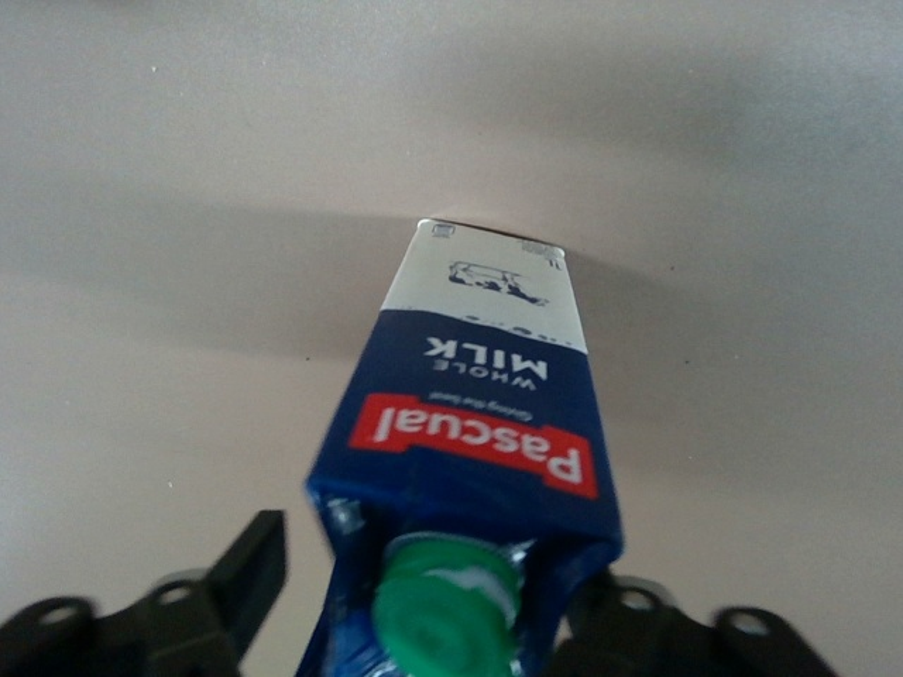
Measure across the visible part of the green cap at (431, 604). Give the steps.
True span ≈ 3.2 cm
Opposite edges: (373, 602), (520, 609)
Apparent span = √((520 − 373)² + (609 − 602)²) = 147 px
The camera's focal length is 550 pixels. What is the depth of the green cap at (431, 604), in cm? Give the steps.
Depth = focal length × true span ÷ apparent span = 550 × 3.2 ÷ 147 = 12.0 cm
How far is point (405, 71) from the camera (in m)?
0.246
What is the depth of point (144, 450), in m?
0.370
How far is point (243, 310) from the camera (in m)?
0.312
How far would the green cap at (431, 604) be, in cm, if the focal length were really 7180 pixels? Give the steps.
Depth = focal length × true span ÷ apparent span = 7180 × 3.2 ÷ 147 = 156.3 cm
